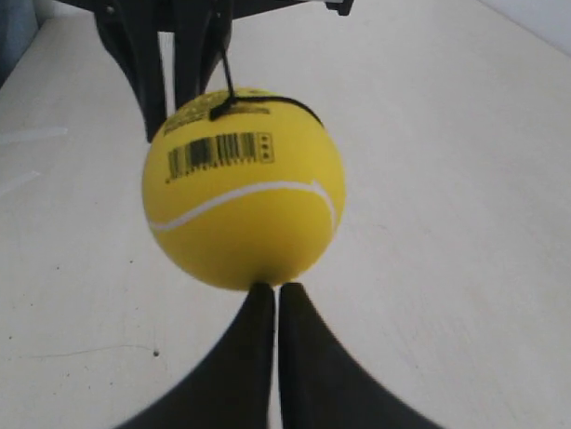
1. How far does the black barcode seen at 219,153 lie from the point of view of this shot?
About 10.7 centimeters.
2. How far does point 410,11 lie from the point of view of this shot?
About 71.7 centimeters.
3. How far does point 387,327 lie from the point of view of this shot?
About 29.1 centimeters.
4. How far does point 71,237 lie from the point of view of this shot?
About 36.1 centimeters.
